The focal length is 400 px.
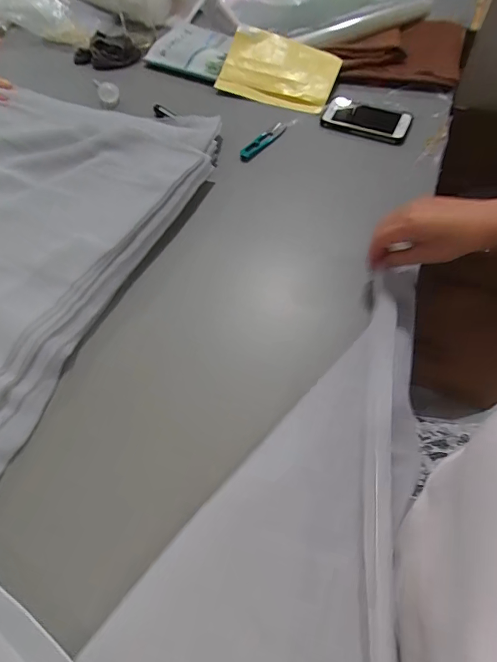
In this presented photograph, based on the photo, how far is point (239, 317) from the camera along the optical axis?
2.889 feet

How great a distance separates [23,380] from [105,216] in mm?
241

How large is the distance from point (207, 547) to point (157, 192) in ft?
1.42

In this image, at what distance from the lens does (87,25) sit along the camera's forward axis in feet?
2.53

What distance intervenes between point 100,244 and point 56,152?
184 mm

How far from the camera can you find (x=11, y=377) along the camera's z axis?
1.454 feet

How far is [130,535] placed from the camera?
0.49 meters

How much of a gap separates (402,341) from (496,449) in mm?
230

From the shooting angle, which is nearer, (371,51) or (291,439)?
(291,439)

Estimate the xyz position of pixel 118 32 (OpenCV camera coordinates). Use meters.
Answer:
(-0.242, -0.555, 0.747)

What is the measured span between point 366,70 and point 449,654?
2.639ft

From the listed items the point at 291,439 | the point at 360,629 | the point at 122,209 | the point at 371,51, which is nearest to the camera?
the point at 360,629

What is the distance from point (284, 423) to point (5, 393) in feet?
1.00

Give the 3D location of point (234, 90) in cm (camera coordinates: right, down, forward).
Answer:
(-2.4, -41.0, 68.3)

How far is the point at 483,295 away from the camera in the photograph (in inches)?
28.18

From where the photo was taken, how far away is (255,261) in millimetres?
811

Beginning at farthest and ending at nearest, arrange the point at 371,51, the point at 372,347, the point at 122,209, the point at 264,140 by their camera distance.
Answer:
the point at 371,51 > the point at 264,140 > the point at 122,209 > the point at 372,347

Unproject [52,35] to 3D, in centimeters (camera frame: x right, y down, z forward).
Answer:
(-36.9, -55.7, 75.7)

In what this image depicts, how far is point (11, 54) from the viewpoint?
0.77m

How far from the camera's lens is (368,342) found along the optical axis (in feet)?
1.52

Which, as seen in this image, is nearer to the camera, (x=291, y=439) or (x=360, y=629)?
(x=360, y=629)

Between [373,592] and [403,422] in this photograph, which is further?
[403,422]

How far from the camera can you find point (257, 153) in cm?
65.0
